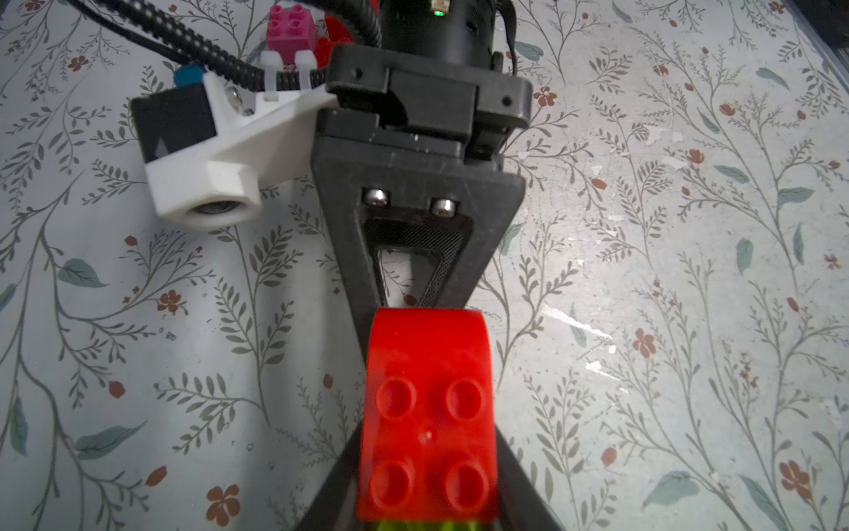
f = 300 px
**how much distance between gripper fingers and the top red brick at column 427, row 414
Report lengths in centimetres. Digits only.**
3.0

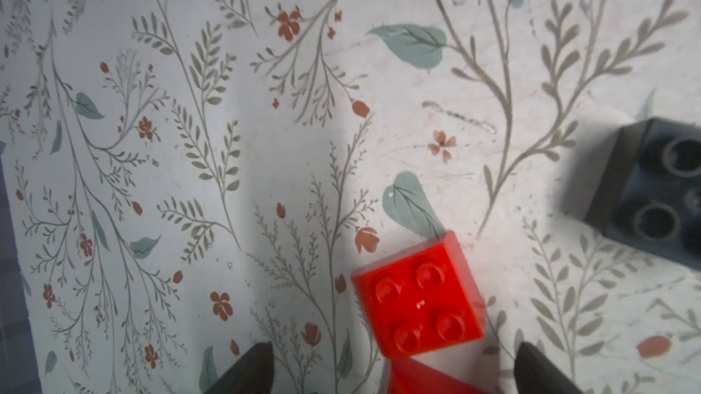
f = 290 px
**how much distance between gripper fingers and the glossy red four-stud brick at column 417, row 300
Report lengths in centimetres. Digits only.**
1.9

